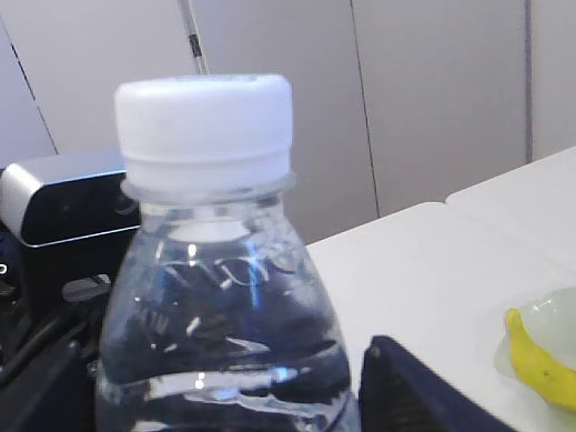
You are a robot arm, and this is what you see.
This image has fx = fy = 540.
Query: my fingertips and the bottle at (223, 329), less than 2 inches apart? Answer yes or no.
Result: yes
